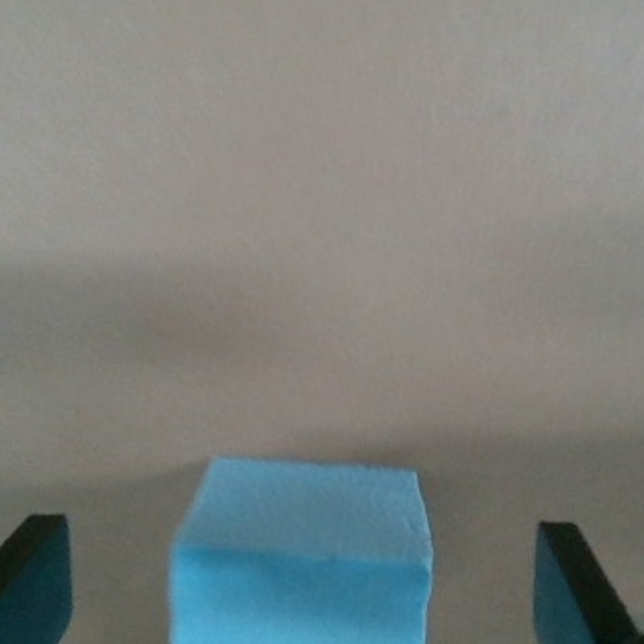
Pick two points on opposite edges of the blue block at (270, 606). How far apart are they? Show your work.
Actual size ≈ 5.6 cm
Endpoints: (171, 603), (428, 612)
Size in pixels = √((428 - 171)² + (612 - 603)²) = 257 px
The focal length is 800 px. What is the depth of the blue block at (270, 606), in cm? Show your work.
Distance from the camera = focal length × actual size / size in pixels = 800 × 5.6 / 257 = 17.4 cm
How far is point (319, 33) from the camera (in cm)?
21.2
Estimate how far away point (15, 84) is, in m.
0.21
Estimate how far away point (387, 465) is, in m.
0.22
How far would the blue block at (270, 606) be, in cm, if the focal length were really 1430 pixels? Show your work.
Distance from the camera = focal length × actual size / size in pixels = 1430 × 5.6 / 257 = 31.2 cm
